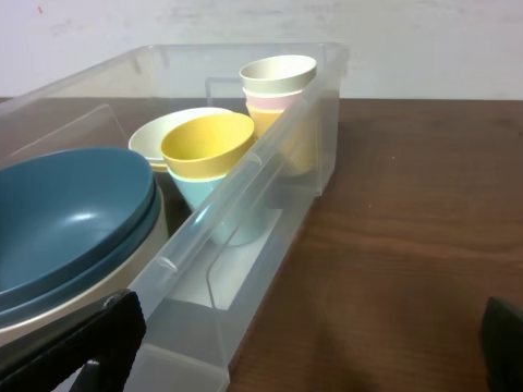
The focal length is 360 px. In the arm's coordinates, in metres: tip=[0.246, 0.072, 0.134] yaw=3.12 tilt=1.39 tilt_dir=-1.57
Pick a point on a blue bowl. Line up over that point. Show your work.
Blue bowl: pixel (51, 211)
Going straight down, the gripper lands: below the picture
Offset right in the picture: about -0.236 m
Offset up in the picture: about 0.185 m
Picture right, in the arm's axes = (cos(yaw), sin(yaw)) = (cos(3.12), sin(3.12)) = (-1.000, 0.022)
Picture up, in the arm's axes = (-sin(yaw), cos(yaw)) = (-0.022, -1.000)
Move = offset right * picture right + offset up * picture up = -0.236 * (-1.000, 0.022) + 0.185 * (-0.022, -1.000) = (0.232, -0.190) m
New position = tip + move = (0.246, 0.072) + (0.232, -0.190) = (0.478, -0.118) m
Length of the move = sqrt(0.232^2 + (-0.190)^2) = 0.300 m
Lined up before moving (within 0.02 m)? 0.300 >= 0.02, so no
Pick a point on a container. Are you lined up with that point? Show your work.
Container: pixel (202, 283)
Going straight down, the gripper lands: below the picture
Offset right in the picture: about -0.055 m
Offset up in the picture: about 0.055 m
Picture right, in the arm's axes = (cos(yaw), sin(yaw)) = (cos(3.12), sin(3.12)) = (-1.000, 0.022)
Picture up, in the arm's axes = (-sin(yaw), cos(yaw)) = (-0.022, -1.000)
Move = offset right * picture right + offset up * picture up = -0.055 * (-1.000, 0.022) + 0.055 * (-0.022, -1.000) = (0.054, -0.056) m
New position = tip + move = (0.246, 0.072) + (0.054, -0.056) = (0.300, 0.016) m
Length of the move = sqrt(0.054^2 + (-0.056)^2) = 0.078 m
Lined up (within 0.02 m)? 0.078 >= 0.02, so no
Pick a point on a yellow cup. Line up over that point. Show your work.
Yellow cup: pixel (206, 145)
Going straight down, the gripper lands: below the picture
Offset right in the picture: about -0.092 m
Offset up in the picture: about 0.210 m
Picture right, in the arm's axes = (cos(yaw), sin(yaw)) = (cos(3.12), sin(3.12)) = (-1.000, 0.022)
Picture up, in the arm's axes = (-sin(yaw), cos(yaw)) = (-0.022, -1.000)
Move = offset right * picture right + offset up * picture up = -0.092 * (-1.000, 0.022) + 0.210 * (-0.022, -1.000) = (0.087, -0.212) m
New position = tip + move = (0.246, 0.072) + (0.087, -0.212) = (0.333, -0.140) m
Length of the move = sqrt(0.087^2 + (-0.212)^2) = 0.229 m
Lined up before moving (within 0.02 m)? 0.229 >= 0.02, so no
